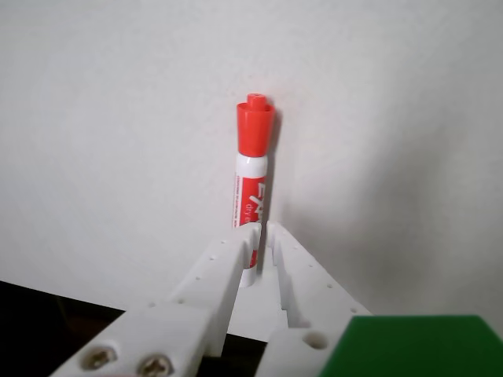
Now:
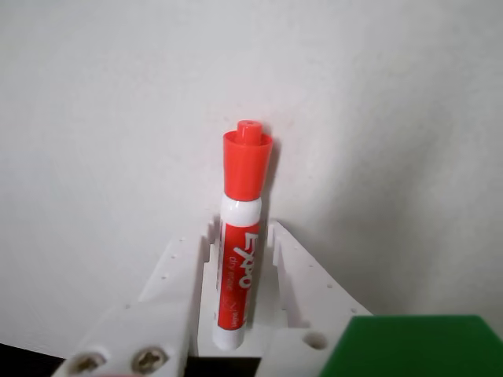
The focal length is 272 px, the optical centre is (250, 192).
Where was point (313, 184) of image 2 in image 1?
[309, 147]
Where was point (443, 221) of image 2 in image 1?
[416, 177]
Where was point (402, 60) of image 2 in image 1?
[377, 43]
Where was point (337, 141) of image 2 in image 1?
[328, 111]
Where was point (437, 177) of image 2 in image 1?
[409, 139]
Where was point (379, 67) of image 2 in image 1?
[359, 50]
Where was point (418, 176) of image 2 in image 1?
[393, 138]
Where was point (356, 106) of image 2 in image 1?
[342, 82]
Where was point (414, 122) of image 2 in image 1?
[388, 94]
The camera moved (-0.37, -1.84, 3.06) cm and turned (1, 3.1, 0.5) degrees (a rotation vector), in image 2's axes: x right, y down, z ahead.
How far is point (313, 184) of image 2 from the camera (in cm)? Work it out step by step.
Same point in image 1: (309, 147)
Lens distortion: small
Corrected for the turn = (309, 147) rotated by (-1, -3.1, -0.5) degrees = (293, 152)
Shift in y = 152 - 184 = -32 px
Pixels from centre = 152 - 192 = -40 px
Depth = (focal length × move down - pixels from centre × move ahead) / shift = (272 × (-1.84) - (-40) × 3.06) / (-32) = (-500.48 - (-122.4)) / (-32) = -378.08 / (-32) = 11.8 cm
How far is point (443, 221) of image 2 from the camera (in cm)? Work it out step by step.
Same point in image 1: (416, 177)
Lens distortion: small
Corrected for the turn = (416, 177) rotated by (-1, -3.1, -0.5) degrees = (396, 181)
Shift in x = 396 - 443 = -47 px
Pixels from centre = 396 - 250 = 146 px
Depth = (focal length × move right - pixels from centre × move ahead) / shift = (272 × (-0.37) - 146 × 3.06) / (-47) = (-100.64 - 446.76) / (-47) = -547.4 / (-47) = 11.6 cm
